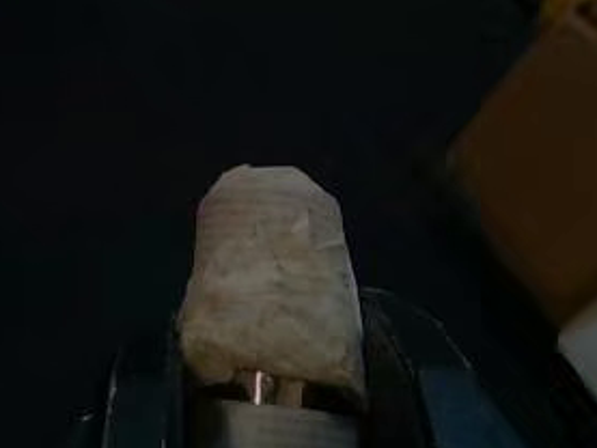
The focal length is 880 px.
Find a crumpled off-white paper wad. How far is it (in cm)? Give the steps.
Pixel: (261, 278)
Edge pixels: (192, 270), (353, 282)
Span in the image = √((353 - 192)² + (282 - 270)²) = 161 px
True span ≈ 1.9 cm
Distance from the camera = focal length × true span / span in the image = 880 × 1.9 / 161 = 10.4 cm
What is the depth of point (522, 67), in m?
0.950
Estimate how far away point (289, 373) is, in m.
0.093
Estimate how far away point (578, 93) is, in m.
0.890
